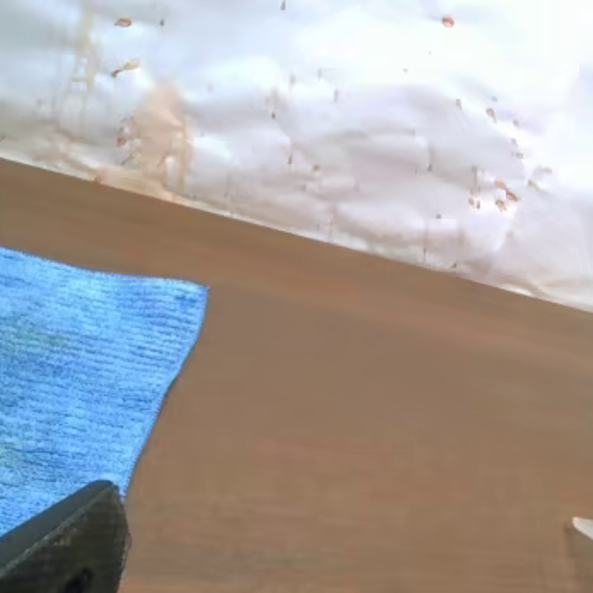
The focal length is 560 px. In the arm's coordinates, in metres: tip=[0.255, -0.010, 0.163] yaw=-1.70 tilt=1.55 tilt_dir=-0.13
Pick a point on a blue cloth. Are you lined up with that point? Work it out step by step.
Blue cloth: pixel (2, 356)
Spot straight below the gripper: below the picture
Offset right in the picture ≈ -0.172 m
Offset up in the picture ≈ 0.186 m
Picture right, in the arm's axes = (cos(yaw), sin(yaw)) = (cos(-1.70), sin(-1.70)) = (-0.129, -0.992)
Picture up, in the arm's axes = (-sin(yaw), cos(yaw)) = (0.992, -0.129)
Move = offset right × picture right + offset up × picture up = -0.172 × (-0.129, -0.992) + 0.186 × (0.992, -0.129) = (0.207, 0.147) m
Goal = tip + move = (0.255, -0.010) + (0.207, 0.147) = (0.462, 0.137) m
Length of the move = √(0.207² + 0.147²) = 0.254 m
Lined up (within 0.02 m)? 0.254 ≥ 0.02, so no
